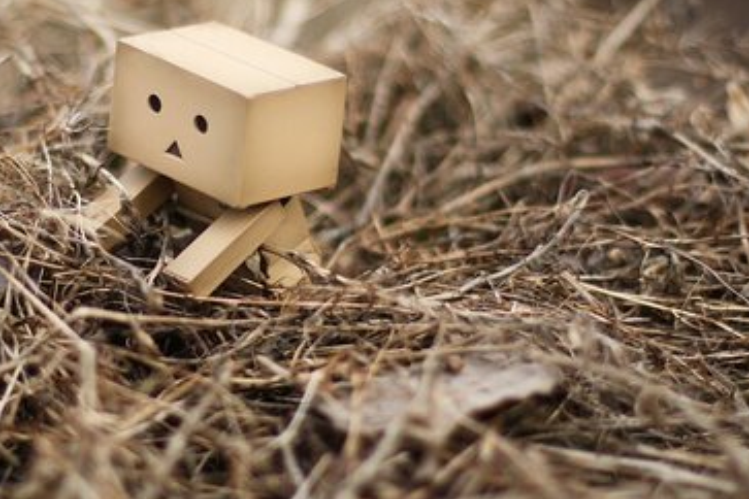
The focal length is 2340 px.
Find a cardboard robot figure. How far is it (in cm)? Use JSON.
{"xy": [221, 145], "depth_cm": 50.1}
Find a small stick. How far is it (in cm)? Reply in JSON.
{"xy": [636, 17], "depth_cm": 65.8}
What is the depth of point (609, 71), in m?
0.634
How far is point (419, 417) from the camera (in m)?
0.444
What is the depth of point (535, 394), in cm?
45.6
